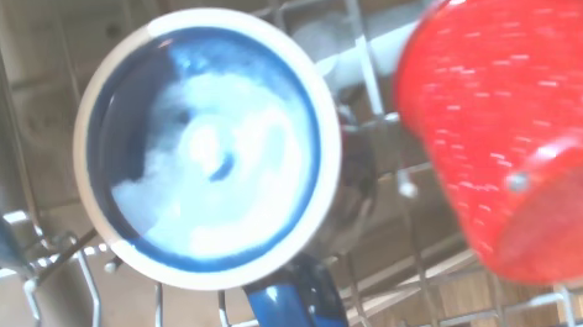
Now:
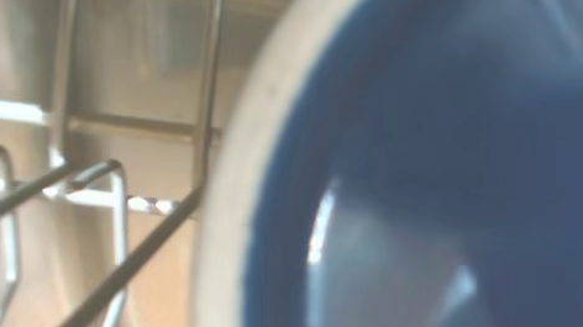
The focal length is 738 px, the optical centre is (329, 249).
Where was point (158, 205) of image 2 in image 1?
[100, 247]
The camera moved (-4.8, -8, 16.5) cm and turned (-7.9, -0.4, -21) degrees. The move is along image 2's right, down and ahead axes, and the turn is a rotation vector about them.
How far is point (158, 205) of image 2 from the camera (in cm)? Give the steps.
In image 1: (100, 247)
Lens distortion: small
With the camera's turn undone = (100, 247) rotated by (7.9, 0.4, 21) degrees = (136, 64)
Parallax in y = 64 - 205 = -141 px
Pixels from centre = 64 - 249 = -185 px
Depth = (focal length * move down - pixels from centre * move ahead) / parallax = (738 * (-8) - (-185) * 16.5) / (-141) = (-5904 - (-3052.5)) / (-141) = -2851.5 / (-141) = 20.2 cm
